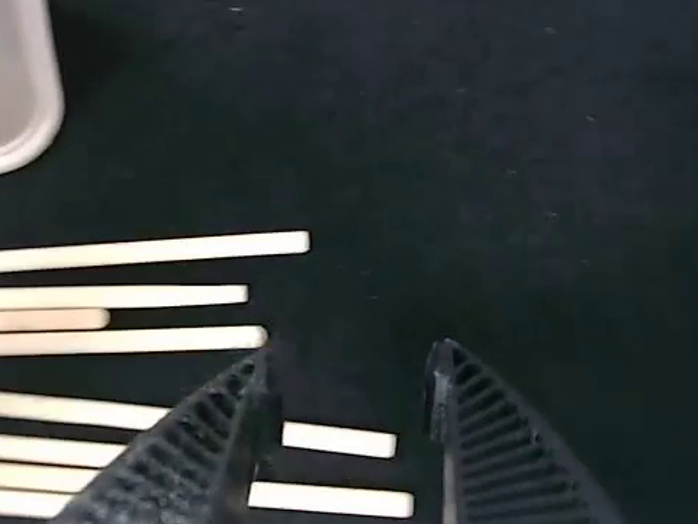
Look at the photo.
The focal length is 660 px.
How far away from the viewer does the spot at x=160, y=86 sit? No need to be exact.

Around 193mm

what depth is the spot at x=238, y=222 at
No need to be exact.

Around 179mm

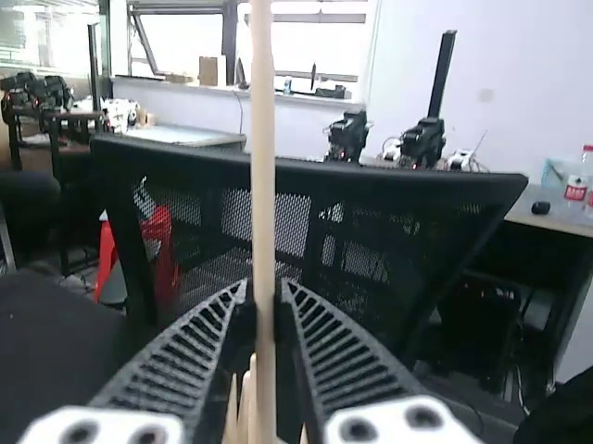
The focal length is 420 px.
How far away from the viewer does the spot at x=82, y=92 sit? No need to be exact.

Around 2342mm

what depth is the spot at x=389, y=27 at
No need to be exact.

Around 2056mm

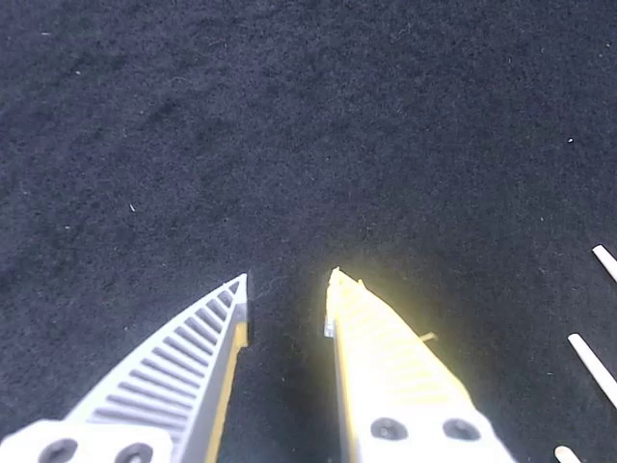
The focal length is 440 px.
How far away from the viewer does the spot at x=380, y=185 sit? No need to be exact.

Around 172mm

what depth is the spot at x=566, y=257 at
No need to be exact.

Around 181mm

